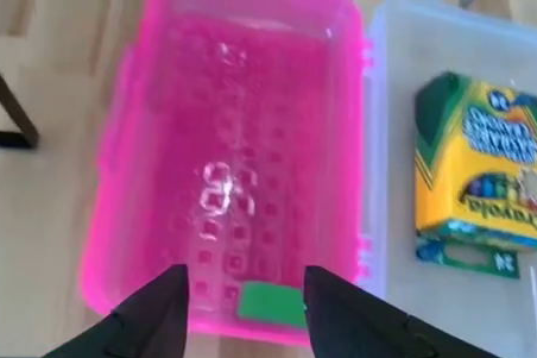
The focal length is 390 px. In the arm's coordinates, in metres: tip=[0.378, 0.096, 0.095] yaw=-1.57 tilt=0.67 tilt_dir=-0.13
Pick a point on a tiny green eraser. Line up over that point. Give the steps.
Tiny green eraser: pixel (269, 302)
Spot straight below the gripper: (218, 312)
Error right in the image ≈ 0.026 m
Error up in the image ≈ 0.005 m
Image right, in the arm's axes = (cos(yaw), sin(yaw)) = (cos(-1.57), sin(-1.57)) = (0.001, -1.000)
Image up, in the arm's axes = (-sin(yaw), cos(yaw)) = (1.000, 0.001)
Move = error right × image right + error up × image up = 0.026 × (0.001, -1.000) + 0.005 × (1.000, 0.001) = (0.005, -0.026) m
Goal = tip + move = (0.378, 0.096) + (0.005, -0.026) = (0.383, 0.070) m
Distance to move = √(0.005² + (-0.026)²) = 0.026 m
Lined up before moving (within 0.02 m)? 0.026 ≥ 0.02, so no
